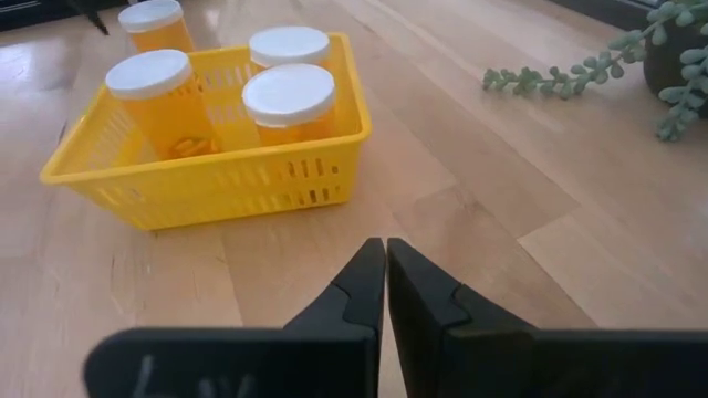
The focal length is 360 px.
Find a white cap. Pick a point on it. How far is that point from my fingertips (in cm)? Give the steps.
Where the fingertips would meet: at (388, 260), depth ≈ 10.9 cm
White cap: at (289, 93), depth ≈ 17.6 cm
Forward = object depth - fingertip depth = 17.6 - 10.9 = 6.7 cm
Right of the fingertips ≈ -4.2 cm
Down from the fingertips ≈ -7.0 cm
Straight-line distance = √(forward² + right² + down²) = √(6.7² + (-4.2)² + (-7.0)²) = 10.6 cm
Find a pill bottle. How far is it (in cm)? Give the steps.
Pixel: (151, 82)
Edges: (132, 121), (200, 94)
Span in the image = √((200 - 132)² + (121 - 94)²) = 73 px
Physical span ≈ 4.1 cm
Depth = focal length × physical span / span in the image = 360 × 4.1 / 73 = 20.2 cm
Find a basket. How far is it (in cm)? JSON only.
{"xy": [254, 180], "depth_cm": 18.6}
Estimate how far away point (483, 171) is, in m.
0.225
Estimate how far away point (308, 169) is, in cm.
18.1
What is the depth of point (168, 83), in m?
0.196
